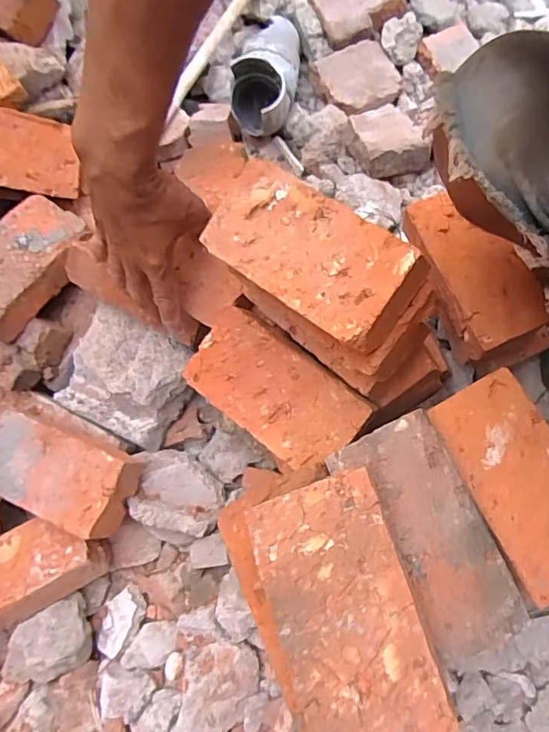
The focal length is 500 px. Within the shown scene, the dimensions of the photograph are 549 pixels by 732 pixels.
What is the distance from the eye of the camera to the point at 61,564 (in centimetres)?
53.7

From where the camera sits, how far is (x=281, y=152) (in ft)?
2.24

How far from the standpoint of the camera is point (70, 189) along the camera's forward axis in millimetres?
606

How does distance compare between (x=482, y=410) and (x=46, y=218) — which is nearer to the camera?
(x=482, y=410)

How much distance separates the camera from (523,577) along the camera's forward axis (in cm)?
33.2

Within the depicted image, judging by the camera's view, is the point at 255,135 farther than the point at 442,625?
Yes

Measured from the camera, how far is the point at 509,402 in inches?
14.08

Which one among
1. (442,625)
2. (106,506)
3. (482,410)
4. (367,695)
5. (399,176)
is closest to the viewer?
(367,695)

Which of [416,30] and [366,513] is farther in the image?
[416,30]

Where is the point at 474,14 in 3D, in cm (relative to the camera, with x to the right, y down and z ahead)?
(30.3, -52.3, 68.1)

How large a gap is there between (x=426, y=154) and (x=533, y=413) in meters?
0.42

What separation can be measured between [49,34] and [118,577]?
0.67 meters

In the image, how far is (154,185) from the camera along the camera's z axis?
378 mm

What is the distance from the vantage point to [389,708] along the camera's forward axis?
0.27 meters

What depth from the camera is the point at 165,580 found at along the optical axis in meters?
0.58

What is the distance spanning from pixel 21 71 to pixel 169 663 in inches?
27.57

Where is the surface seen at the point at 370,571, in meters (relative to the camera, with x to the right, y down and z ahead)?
(0.060, 0.118, 0.286)

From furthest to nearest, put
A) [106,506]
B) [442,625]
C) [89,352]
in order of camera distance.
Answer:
[89,352] → [106,506] → [442,625]

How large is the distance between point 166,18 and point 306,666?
0.37 metres

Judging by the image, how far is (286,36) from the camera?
2.226 feet

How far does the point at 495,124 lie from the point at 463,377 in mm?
321

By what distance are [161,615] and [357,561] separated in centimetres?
35.9

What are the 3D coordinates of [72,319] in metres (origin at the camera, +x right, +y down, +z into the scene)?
(-0.216, -0.055, 0.628)
